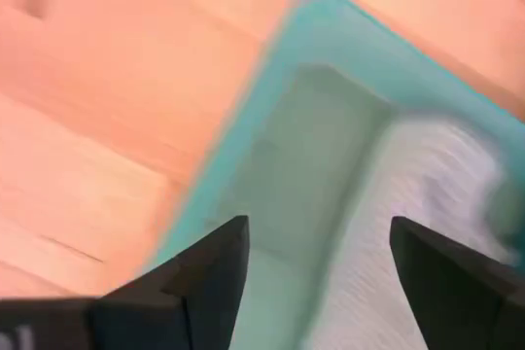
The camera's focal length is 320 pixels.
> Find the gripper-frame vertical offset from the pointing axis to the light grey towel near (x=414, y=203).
2.3 centimeters down
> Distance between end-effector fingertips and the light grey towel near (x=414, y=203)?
9.2 centimeters
